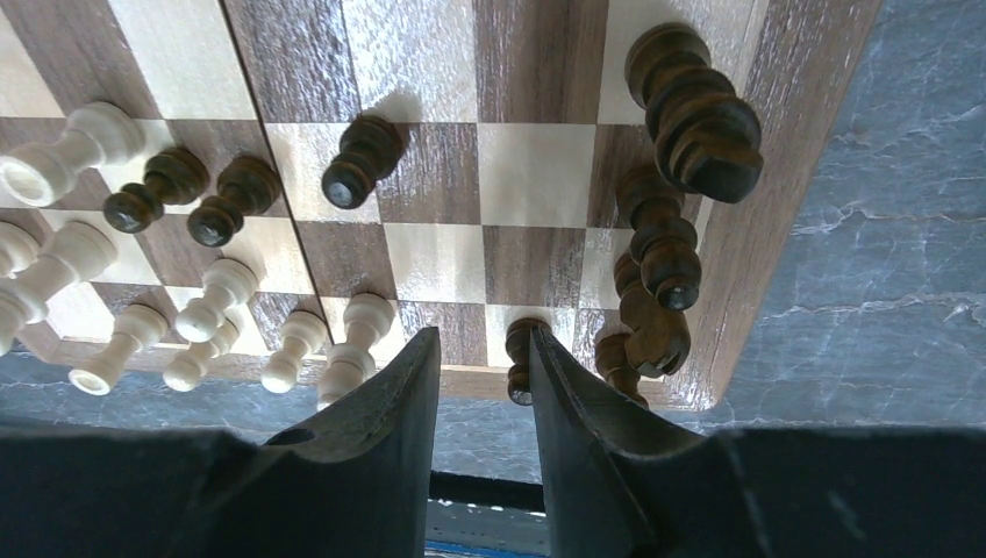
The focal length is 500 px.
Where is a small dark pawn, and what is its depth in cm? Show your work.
Pixel: (248, 185)
Opposite edges: (195, 240), (269, 166)
Apparent size = sqrt((269 - 195)**2 + (240 - 166)**2) = 105 px
True size ~ 2.9 cm
Depth = focal length * true size / apparent size = 500 * 2.9 / 105 = 13.8 cm
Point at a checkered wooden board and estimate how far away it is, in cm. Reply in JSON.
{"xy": [484, 238], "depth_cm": 14.9}
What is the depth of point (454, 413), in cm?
24.9
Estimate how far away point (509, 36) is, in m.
0.113
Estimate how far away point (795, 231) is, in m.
0.164
